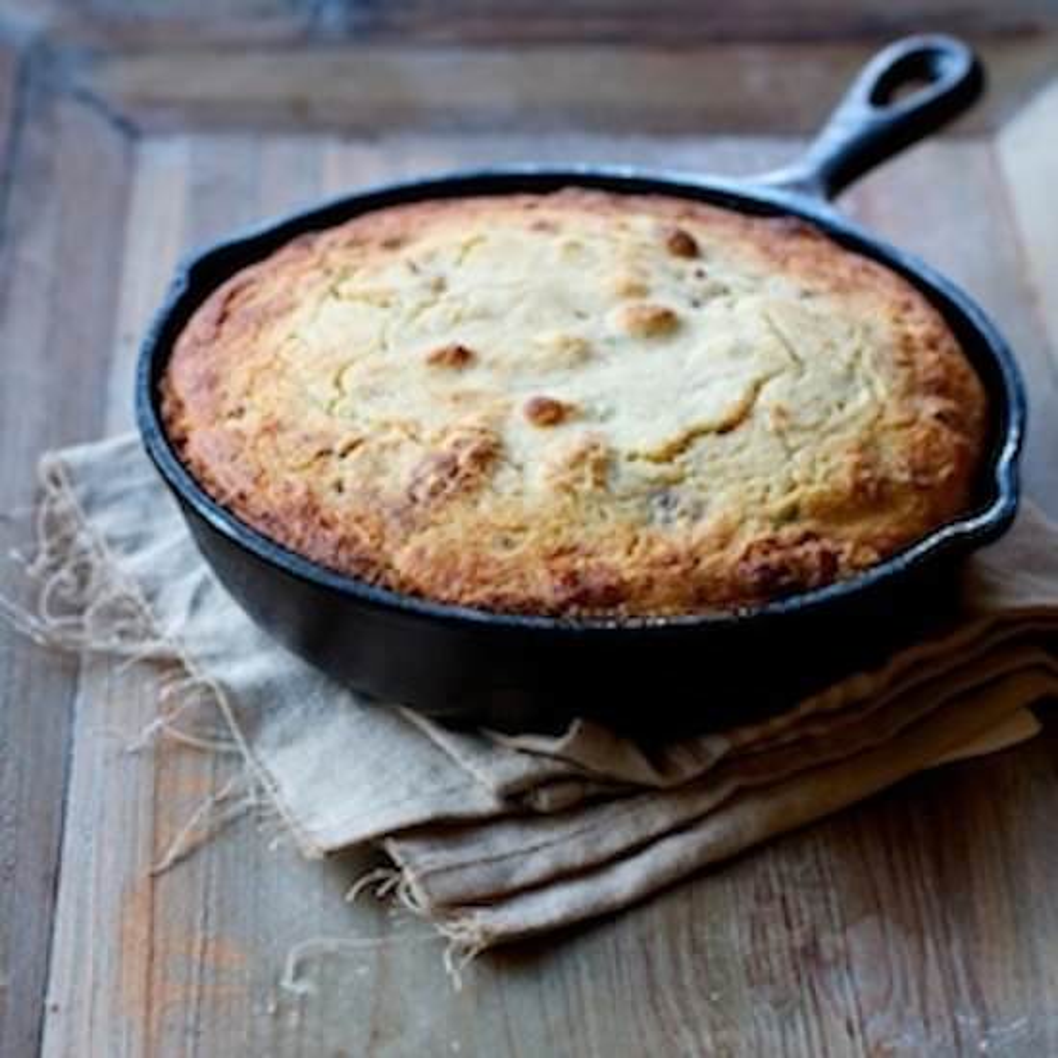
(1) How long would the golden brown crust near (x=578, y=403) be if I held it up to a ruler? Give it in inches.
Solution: The overall length of the golden brown crust near (x=578, y=403) works out to 9.2 in.
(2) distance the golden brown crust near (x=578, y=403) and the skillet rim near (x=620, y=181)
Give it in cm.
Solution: The straight-line distance between the golden brown crust near (x=578, y=403) and the skillet rim near (x=620, y=181) is 14.2 cm.
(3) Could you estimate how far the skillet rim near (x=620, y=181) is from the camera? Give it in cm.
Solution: Measured from the camera, the skillet rim near (x=620, y=181) is 103.3 cm away.
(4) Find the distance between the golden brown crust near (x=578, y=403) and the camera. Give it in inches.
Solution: The golden brown crust near (x=578, y=403) sits 36.0 in from the camera.
